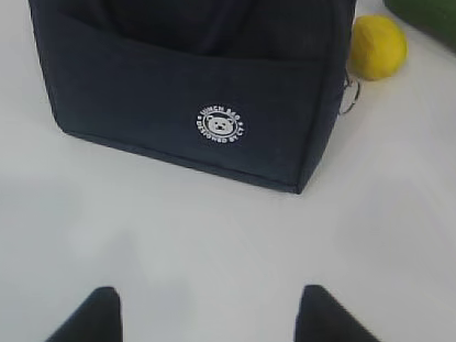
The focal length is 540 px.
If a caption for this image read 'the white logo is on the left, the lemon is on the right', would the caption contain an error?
no
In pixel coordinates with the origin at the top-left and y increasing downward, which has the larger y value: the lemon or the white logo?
the white logo
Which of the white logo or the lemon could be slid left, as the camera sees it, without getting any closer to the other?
the white logo
